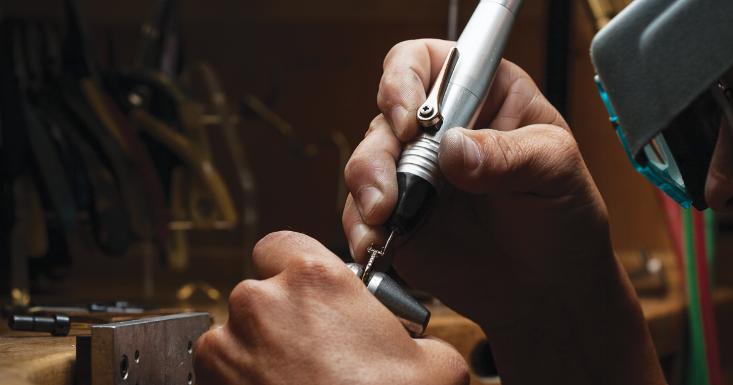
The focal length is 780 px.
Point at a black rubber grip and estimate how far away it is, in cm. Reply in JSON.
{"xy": [411, 202], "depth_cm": 32.9}
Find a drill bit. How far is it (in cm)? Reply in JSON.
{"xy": [374, 256], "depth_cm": 32.3}
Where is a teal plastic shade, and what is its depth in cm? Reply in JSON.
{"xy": [656, 159], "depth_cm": 33.4}
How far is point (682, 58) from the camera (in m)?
0.278
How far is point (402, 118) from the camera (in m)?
0.355
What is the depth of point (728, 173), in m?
0.317
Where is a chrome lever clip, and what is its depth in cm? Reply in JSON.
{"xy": [437, 95], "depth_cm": 34.6}
